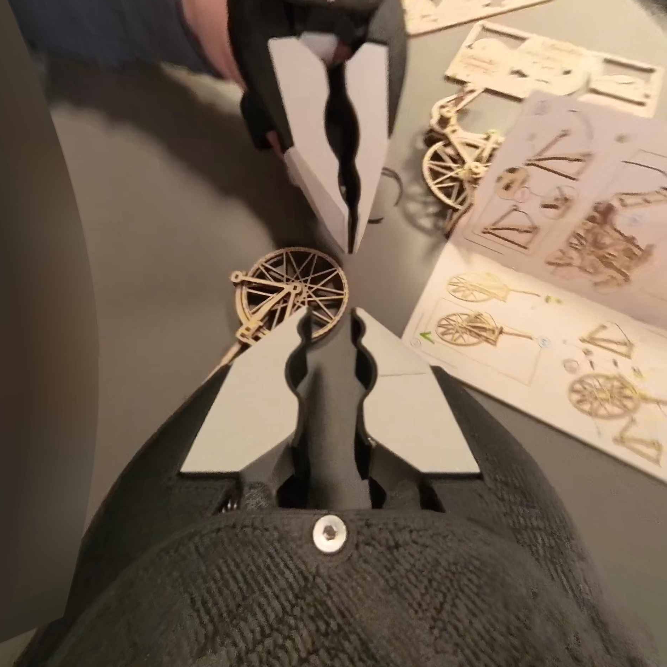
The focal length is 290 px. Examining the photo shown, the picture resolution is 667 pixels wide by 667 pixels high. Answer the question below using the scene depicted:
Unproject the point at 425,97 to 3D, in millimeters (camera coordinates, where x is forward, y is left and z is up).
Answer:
(246, -78, 202)

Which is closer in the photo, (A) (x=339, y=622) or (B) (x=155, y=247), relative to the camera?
(A) (x=339, y=622)

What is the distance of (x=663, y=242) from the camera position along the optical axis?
0.157 metres

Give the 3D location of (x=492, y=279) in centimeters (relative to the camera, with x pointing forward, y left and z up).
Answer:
(18.6, -10.3, 3.5)

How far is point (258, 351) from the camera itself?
10.2 cm

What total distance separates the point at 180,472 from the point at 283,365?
0.136 ft

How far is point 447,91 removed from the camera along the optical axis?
24.9cm

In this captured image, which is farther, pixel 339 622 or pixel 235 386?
pixel 235 386

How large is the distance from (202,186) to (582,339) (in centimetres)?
27.7

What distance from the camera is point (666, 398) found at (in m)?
0.159

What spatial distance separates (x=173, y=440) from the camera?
2.79 inches

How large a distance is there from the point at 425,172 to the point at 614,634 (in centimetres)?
21.7

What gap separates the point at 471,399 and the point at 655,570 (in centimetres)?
15.1

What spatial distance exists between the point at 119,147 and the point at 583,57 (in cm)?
40.7

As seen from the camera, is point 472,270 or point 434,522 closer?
point 434,522

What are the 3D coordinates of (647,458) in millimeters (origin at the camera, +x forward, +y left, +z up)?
(149, -163, -65)

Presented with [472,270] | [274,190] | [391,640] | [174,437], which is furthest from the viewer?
[274,190]

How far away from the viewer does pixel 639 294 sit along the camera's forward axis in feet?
0.559

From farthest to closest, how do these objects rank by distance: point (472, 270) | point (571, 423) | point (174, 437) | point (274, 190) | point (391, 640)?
point (274, 190) → point (472, 270) → point (571, 423) → point (174, 437) → point (391, 640)

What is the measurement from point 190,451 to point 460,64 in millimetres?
358

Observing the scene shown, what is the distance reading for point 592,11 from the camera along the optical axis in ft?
0.937

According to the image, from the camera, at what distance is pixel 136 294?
18.5 centimetres

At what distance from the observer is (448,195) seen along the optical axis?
0.686ft
